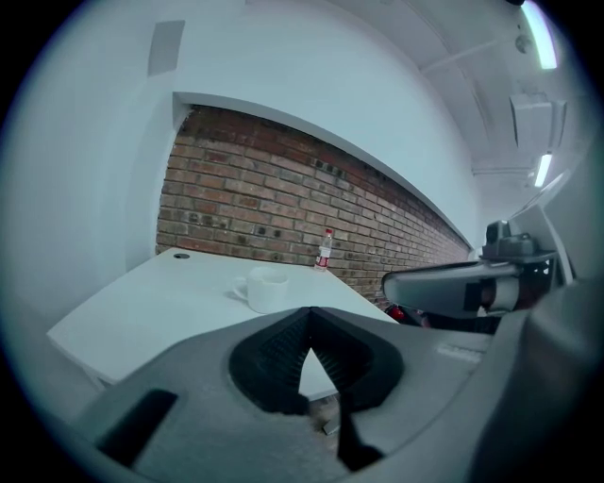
In this photo, does the cup located at <267, 288> lie less than 30 inches from the point the shot was taken from? Write 1 for yes and 0 for no.
1
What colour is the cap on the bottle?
The bottle's cap is red.
From the camera's point of view, how much farther is the spot at <270, 274> than the spot at <395, 295>?
~10.6 inches
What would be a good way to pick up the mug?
By its handle, keeping it upright.
Between the spot at <198, 260> and the cup located at <267, 288>, how far is it?
~14.8 inches
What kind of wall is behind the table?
A brick wall with white above it.
Find the depth of the spot at <379, 301>.
~43.6 inches
